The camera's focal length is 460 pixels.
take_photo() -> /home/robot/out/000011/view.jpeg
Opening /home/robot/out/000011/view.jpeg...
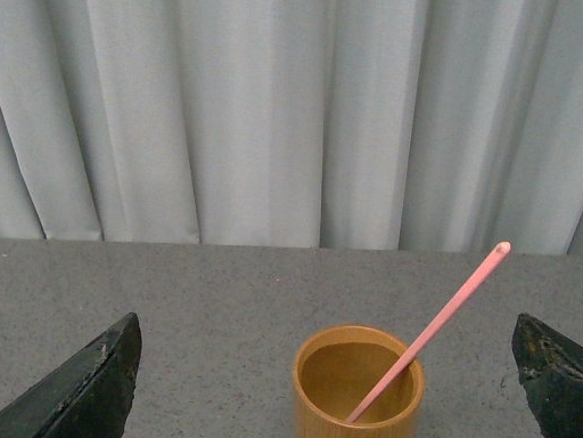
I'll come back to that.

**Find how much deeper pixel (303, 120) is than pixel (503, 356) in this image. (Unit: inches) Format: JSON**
{"estimate_in": 3.1}

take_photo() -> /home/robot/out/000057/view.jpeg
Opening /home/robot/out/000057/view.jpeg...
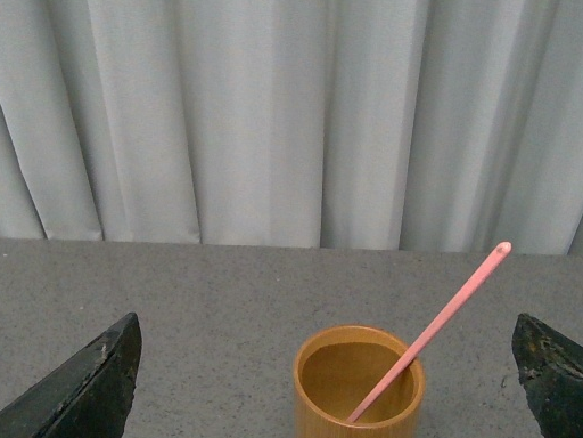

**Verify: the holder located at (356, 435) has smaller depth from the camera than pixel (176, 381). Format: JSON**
{"estimate": true}

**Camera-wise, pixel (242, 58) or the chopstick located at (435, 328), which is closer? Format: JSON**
{"estimate": "chopstick located at (435, 328)"}

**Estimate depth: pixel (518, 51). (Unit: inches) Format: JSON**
{"estimate_in": 20.7}

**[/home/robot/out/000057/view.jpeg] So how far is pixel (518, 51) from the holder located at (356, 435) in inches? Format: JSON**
{"estimate_in": 18.5}

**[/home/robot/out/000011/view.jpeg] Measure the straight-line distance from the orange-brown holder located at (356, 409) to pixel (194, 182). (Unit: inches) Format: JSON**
{"estimate_in": 15.8}

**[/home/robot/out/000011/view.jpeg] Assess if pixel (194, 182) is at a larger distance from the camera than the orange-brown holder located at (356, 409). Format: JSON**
{"estimate": true}

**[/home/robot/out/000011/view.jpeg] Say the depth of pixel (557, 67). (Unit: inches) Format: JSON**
{"estimate_in": 22.1}

